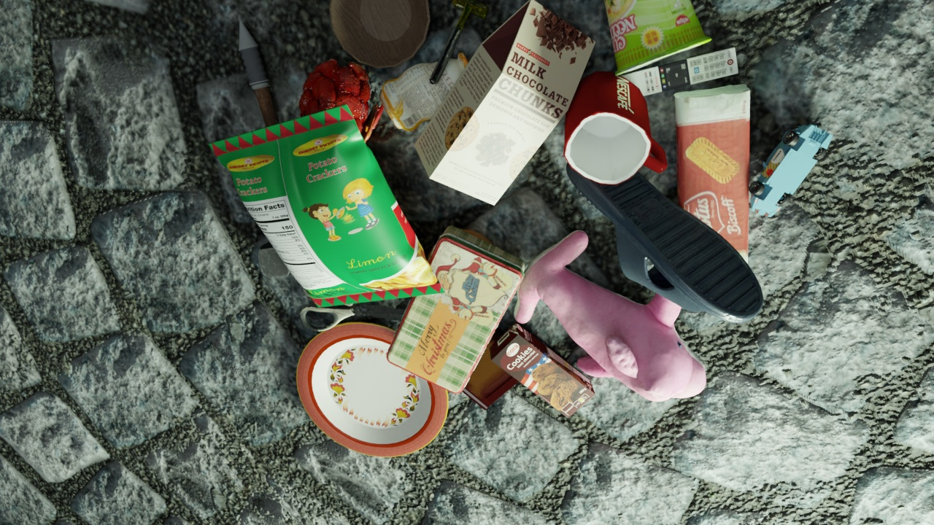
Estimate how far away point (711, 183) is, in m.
0.739
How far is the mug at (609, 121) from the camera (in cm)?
72.0
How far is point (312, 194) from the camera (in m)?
0.734
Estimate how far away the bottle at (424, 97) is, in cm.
76.8
